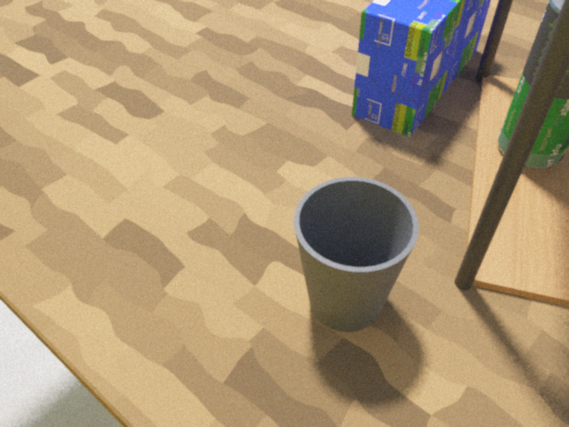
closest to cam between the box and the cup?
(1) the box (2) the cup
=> 2
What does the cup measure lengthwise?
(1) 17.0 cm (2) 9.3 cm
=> 2
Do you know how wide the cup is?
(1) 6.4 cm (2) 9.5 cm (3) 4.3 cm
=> 1
